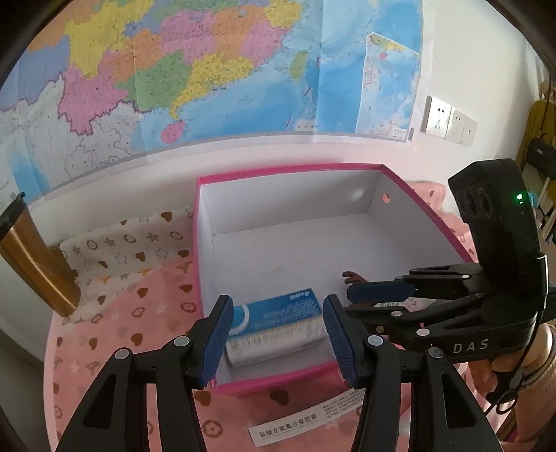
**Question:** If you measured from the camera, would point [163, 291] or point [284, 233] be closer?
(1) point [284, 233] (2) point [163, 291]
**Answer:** (2)

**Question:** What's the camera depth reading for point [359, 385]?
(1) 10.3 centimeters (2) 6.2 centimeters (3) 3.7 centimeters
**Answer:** (2)

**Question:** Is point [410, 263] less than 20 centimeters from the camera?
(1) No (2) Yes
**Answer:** (1)

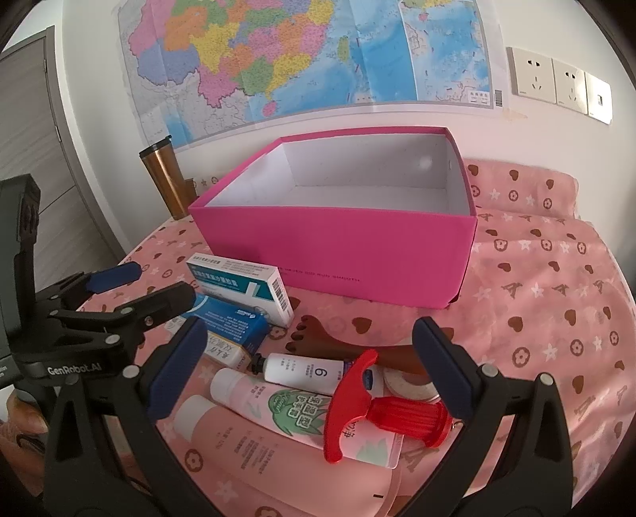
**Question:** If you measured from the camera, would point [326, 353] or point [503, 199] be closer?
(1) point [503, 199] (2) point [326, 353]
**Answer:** (2)

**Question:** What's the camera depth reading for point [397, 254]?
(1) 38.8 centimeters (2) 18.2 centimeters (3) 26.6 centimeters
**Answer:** (2)

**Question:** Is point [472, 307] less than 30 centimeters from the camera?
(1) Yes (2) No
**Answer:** (1)

